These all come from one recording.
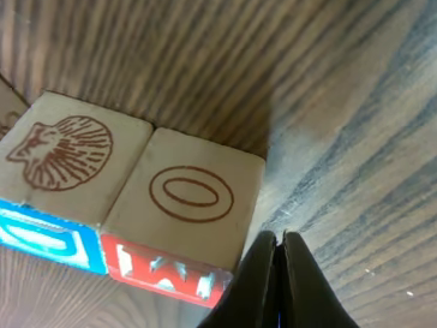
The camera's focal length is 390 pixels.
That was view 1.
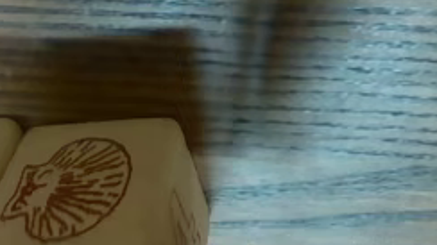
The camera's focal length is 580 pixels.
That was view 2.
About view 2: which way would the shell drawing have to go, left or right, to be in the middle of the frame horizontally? right
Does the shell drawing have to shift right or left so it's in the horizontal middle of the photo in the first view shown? right
